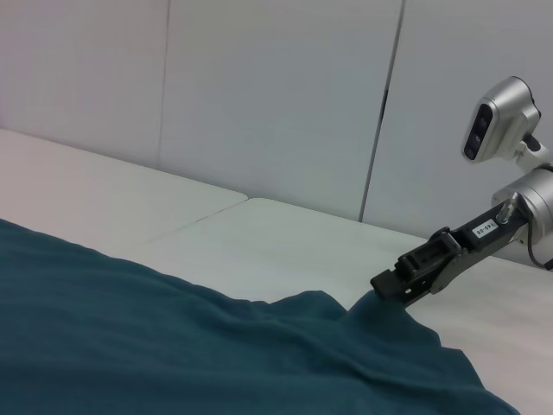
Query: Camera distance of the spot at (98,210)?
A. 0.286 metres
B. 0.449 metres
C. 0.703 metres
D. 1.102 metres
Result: C.
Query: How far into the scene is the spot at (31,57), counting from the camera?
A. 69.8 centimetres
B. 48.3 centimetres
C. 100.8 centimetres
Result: C.
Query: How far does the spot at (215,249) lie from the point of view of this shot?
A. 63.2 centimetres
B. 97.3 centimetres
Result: A.
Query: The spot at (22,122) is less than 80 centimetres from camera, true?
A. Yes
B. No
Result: B.
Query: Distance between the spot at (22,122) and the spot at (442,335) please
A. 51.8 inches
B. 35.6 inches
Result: B.
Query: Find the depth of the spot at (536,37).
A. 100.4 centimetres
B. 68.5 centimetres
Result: B.
